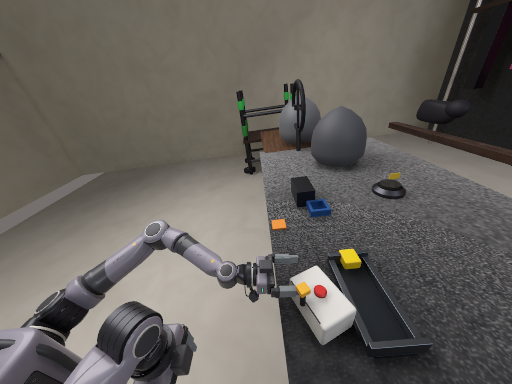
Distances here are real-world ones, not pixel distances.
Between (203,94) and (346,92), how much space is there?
3008mm

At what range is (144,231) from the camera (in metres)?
0.604

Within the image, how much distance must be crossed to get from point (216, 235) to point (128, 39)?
3991 millimetres

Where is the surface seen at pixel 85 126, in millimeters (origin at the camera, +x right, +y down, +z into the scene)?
(-3808, -1463, 4067)

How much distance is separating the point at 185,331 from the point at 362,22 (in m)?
4.890

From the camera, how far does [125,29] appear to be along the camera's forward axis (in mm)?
3260

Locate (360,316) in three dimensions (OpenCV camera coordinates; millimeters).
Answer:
(287, 342, 501)

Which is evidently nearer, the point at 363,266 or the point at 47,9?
the point at 363,266

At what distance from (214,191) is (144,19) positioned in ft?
10.794

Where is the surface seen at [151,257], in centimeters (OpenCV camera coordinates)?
(-109.2, 68.5, 190.4)

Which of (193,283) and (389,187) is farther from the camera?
(193,283)

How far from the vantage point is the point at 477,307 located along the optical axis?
0.517 metres

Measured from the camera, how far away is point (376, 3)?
316.3 centimetres

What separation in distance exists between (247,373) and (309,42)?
15.193 ft

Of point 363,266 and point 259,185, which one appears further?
point 259,185

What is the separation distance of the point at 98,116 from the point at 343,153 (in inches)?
199.15

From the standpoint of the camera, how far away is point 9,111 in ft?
11.193

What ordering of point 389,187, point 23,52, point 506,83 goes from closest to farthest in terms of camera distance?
point 389,187 → point 506,83 → point 23,52

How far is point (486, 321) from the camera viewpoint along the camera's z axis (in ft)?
1.600

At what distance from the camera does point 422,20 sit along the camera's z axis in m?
3.290

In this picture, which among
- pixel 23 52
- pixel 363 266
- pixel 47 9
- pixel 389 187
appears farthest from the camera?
pixel 23 52

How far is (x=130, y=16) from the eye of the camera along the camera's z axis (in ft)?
10.419

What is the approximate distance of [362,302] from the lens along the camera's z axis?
1.820 ft
